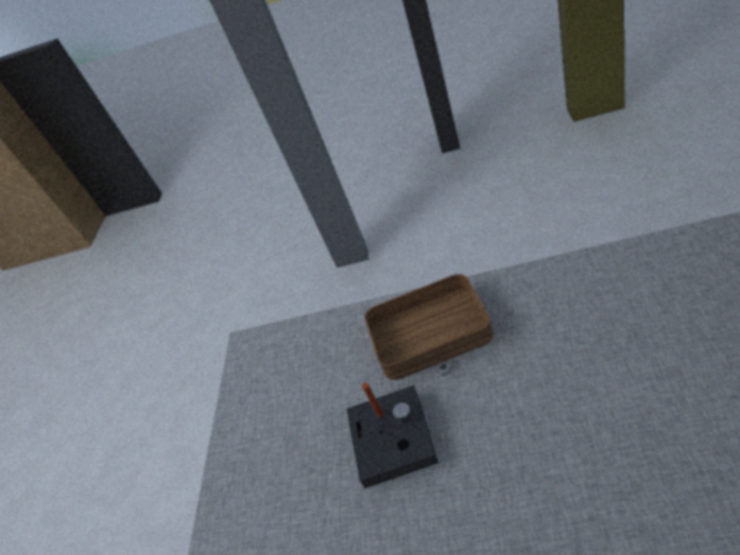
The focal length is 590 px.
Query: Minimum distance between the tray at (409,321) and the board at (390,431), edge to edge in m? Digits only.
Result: 0.025
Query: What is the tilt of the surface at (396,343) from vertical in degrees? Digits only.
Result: 90
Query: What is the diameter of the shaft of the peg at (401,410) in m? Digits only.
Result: 0.016
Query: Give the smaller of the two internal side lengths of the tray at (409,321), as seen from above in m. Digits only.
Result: 0.090
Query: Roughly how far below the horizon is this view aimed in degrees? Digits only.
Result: 42
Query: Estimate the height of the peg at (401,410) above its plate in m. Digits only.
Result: 0.013
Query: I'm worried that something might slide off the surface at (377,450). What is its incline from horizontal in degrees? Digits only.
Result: 0
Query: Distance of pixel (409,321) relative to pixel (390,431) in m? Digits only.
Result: 0.153
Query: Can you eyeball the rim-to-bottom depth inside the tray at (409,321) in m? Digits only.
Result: 0.025
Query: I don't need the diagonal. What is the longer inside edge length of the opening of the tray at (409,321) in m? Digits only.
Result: 0.126
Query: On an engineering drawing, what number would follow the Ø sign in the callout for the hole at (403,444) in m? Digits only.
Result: 0.013
